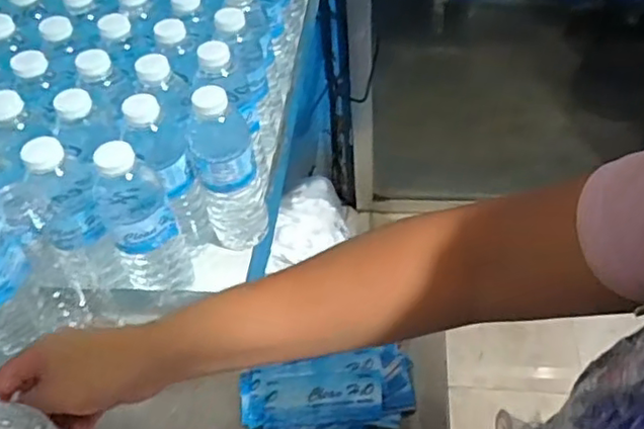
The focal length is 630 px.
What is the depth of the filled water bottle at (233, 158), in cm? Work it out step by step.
Edges: (205, 85), (246, 249)
True span ~ 17.6 cm
Span in pixels = sqrt((246 - 205)**2 + (249 - 85)**2) = 169 px
Depth = focal length * true span / span in pixels = 630 * 17.6 / 169 = 65.6 cm
